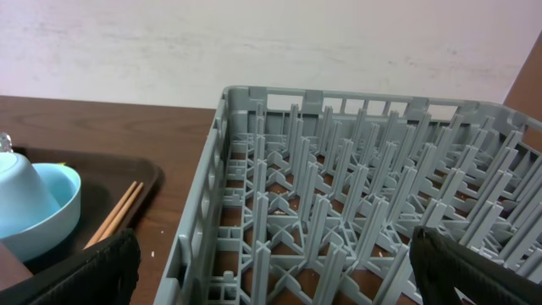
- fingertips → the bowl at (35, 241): 10.7 in.
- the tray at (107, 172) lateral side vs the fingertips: Left.
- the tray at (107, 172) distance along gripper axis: 10.5 in.
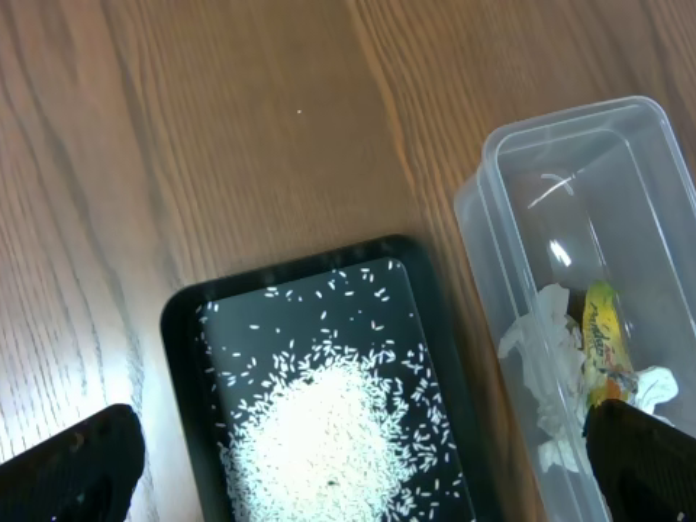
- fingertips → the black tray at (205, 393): 10.7 in.
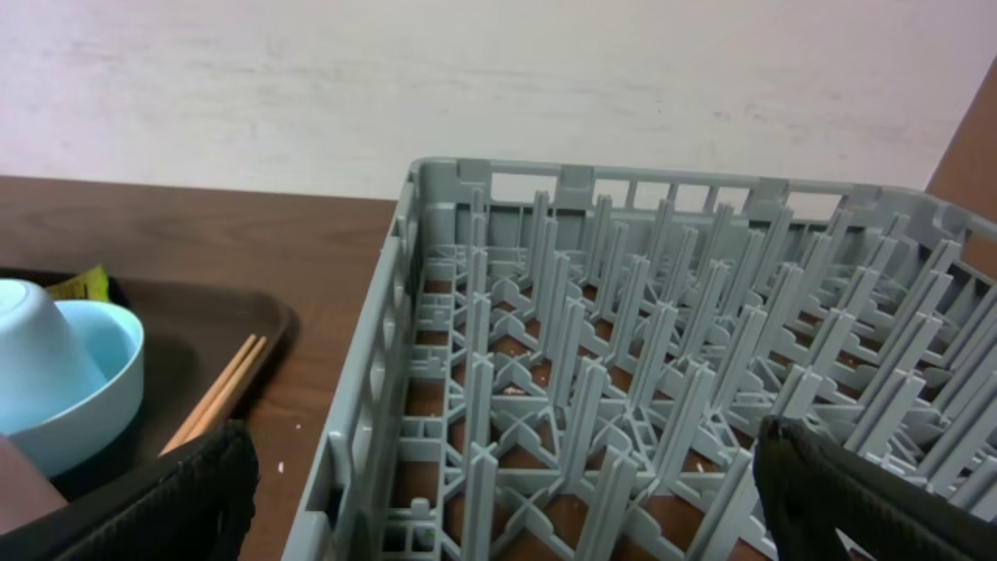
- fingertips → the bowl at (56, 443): 10.6 in.
